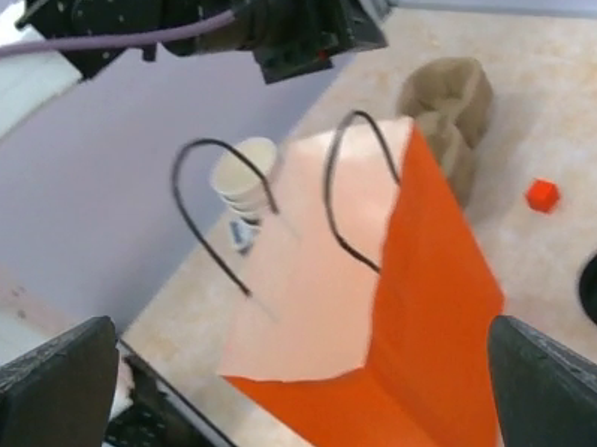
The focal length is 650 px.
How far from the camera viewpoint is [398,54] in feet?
3.370

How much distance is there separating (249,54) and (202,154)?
0.175 metres

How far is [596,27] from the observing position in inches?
32.89

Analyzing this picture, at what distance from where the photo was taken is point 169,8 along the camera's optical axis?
44.2 cm

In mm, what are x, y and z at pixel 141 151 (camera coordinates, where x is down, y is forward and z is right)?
(-105, 962, -230)

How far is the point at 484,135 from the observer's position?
81.8 cm

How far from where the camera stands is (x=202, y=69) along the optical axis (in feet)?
3.246

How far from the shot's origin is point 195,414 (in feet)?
2.587

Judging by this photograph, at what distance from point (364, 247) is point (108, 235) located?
0.621 m

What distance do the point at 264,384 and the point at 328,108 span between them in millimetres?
686

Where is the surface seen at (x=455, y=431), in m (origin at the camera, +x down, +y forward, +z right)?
(0.160, 0.490, 0.121)

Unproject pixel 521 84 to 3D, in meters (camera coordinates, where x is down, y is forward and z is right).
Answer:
(-0.183, 0.843, 0.293)

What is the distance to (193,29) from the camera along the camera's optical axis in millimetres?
444

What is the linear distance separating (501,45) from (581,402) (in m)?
0.896

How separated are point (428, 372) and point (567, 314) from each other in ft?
0.765

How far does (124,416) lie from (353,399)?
32.2cm

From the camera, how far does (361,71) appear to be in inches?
41.43

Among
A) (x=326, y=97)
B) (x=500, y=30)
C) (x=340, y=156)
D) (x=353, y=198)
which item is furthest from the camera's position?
(x=326, y=97)

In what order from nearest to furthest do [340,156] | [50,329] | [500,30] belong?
[340,156], [50,329], [500,30]

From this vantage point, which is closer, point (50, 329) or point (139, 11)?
point (139, 11)

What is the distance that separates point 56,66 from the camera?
17.26 inches

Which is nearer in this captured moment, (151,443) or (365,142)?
(365,142)

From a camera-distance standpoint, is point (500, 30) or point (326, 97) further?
point (326, 97)
